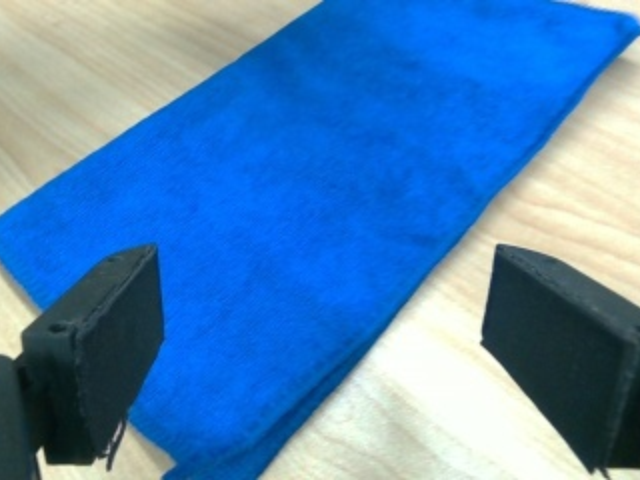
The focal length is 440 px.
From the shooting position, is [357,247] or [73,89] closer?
[357,247]

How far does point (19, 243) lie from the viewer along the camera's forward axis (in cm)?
17.4

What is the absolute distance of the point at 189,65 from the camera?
0.804 feet

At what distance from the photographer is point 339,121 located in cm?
21.8

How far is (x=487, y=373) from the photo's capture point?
156 millimetres

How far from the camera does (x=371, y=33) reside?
0.840 ft

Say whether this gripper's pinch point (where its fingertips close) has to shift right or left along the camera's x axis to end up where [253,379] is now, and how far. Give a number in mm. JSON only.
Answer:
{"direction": "left", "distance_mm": 23}

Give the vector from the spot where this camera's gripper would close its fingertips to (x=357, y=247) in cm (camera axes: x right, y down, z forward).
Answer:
(1.5, -0.6, 6.7)

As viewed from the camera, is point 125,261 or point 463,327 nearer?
point 125,261

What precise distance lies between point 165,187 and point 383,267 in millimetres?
104

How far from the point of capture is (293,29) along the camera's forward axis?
10.18 inches

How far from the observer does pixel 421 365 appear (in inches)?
6.19

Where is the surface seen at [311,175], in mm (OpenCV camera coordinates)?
(-4, -30, 200)

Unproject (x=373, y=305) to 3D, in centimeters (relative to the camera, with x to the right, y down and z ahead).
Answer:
(2.0, 2.5, 16.6)

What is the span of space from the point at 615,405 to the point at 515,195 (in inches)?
5.56

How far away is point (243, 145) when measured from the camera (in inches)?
8.23

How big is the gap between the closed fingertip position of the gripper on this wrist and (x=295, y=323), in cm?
5.5

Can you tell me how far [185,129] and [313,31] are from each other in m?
0.103

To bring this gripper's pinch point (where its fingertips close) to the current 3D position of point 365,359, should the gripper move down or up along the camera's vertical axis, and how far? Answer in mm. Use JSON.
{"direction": "down", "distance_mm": 34}

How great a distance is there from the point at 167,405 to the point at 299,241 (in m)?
0.080

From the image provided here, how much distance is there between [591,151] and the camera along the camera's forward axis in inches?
8.29

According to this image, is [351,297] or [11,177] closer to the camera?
[351,297]

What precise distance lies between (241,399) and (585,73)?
8.91 inches

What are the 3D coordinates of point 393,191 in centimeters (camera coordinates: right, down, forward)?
(3.2, -2.2, 19.5)

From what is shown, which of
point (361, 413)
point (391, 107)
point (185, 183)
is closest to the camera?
point (361, 413)

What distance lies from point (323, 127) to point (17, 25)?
224 millimetres

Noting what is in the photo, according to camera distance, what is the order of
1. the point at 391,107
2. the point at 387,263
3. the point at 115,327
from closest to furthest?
1. the point at 115,327
2. the point at 387,263
3. the point at 391,107
